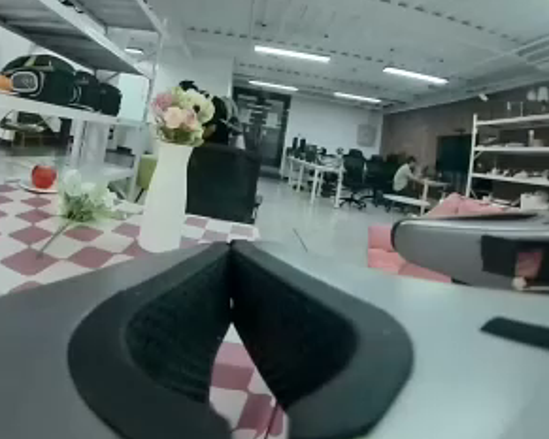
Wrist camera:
- How far away does the surface at (163, 219) sit from the point where this was shot? [meters]
- 0.59 m.
- From where the camera stands, is the surface at (87, 65) or the surface at (353, 38) closer?
- The surface at (87, 65).
- Quick one: the surface at (27, 21) or the surface at (387, 123), which is farther out from the camera?
- The surface at (387, 123).
- What's the z-distance of the surface at (414, 16) from the camera? [meters]
- 2.77 m.
- I'd like the distance from the camera to the surface at (349, 255). [meters]
- 3.20 m.
